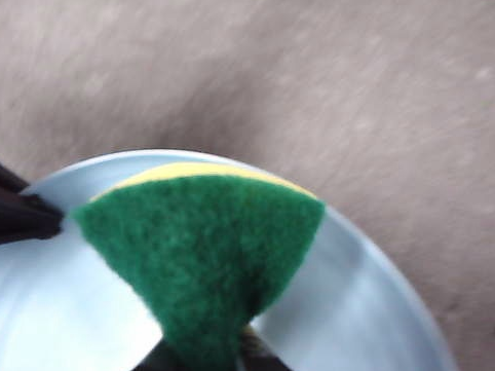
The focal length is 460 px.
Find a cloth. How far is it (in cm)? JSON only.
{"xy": [201, 256], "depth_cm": 10.1}
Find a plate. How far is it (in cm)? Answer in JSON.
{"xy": [26, 338], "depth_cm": 22.8}
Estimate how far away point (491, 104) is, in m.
0.29
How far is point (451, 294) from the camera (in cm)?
25.2
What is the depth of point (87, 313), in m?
0.24
